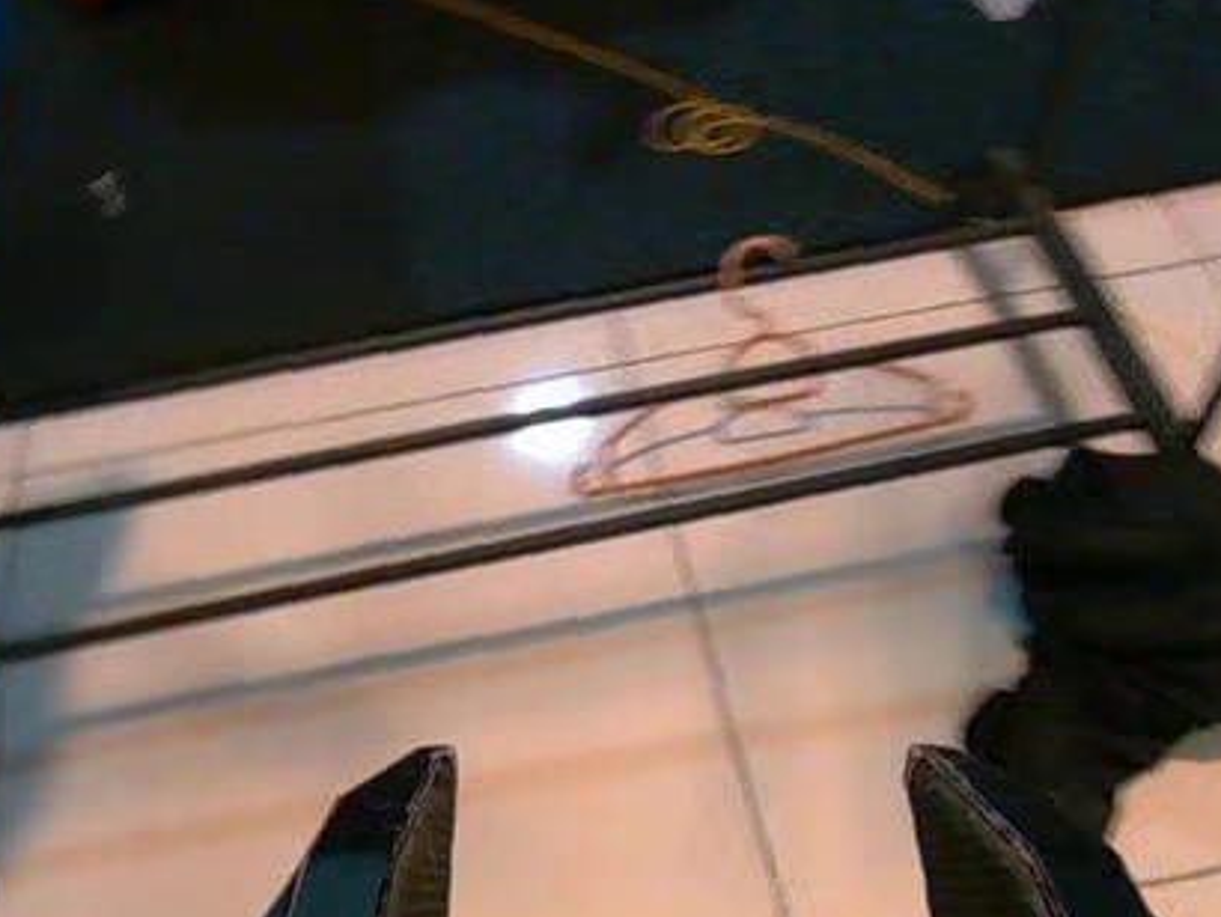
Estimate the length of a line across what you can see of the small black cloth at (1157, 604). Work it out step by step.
True size ≈ 23.5 cm
Edge pixels: (1130, 777), (1181, 453)
Apparent size = sqrt((1181 - 1130)^2 + (777 - 453)^2) = 328 px
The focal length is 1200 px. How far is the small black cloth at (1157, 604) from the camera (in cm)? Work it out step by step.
Depth = focal length * true size / apparent size = 1200 * 23.5 / 328 = 86.0 cm
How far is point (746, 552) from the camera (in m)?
0.979
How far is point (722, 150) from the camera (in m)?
1.219
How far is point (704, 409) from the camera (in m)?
1.054
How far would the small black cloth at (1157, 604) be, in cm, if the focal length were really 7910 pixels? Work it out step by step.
Depth = focal length * true size / apparent size = 7910 * 23.5 / 328 = 566.7 cm
